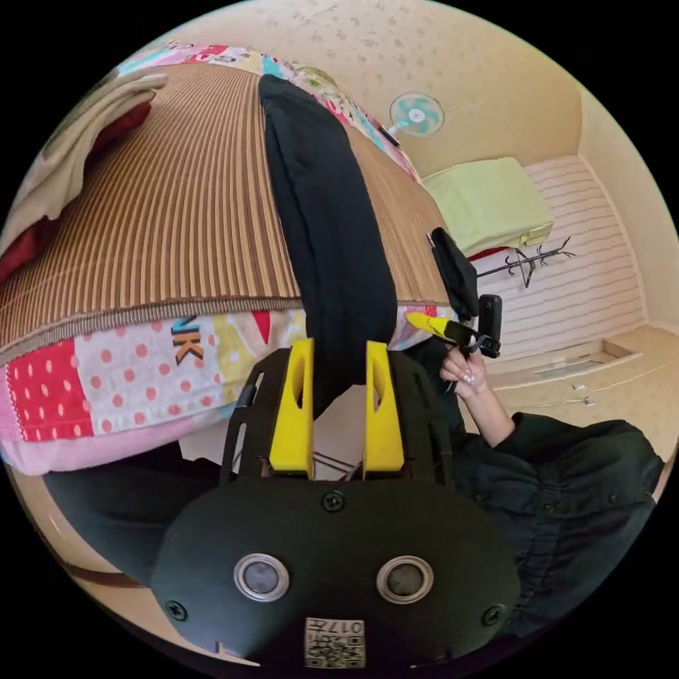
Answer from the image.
Query: Could you check which is nearer to the camera, the surface at [187, 316] or the surface at [313, 263]?
Result: The surface at [187, 316]
Query: Could you tell me how far apart the surface at [187, 316] and the surface at [284, 308] really are (metres)?
Result: Approx. 0.093 metres
Query: Report the depth value at the surface at [284, 308]. In metres, please.
Result: Approx. 0.195 metres
Query: How much distance separates the camera from the surface at [238, 268] (metres)?
Result: Approx. 0.158 metres
Query: Please tell me the depth of the surface at [512, 326] as seen from the camera. In metres, please.
Result: Approx. 1.633 metres
Query: what is distance of the surface at [265, 428] to the camera
In metres, please.
Result: Approx. 0.071 metres
Query: How far off is the surface at [297, 174] from whoever took this picture (metres)?
Result: Approx. 0.188 metres
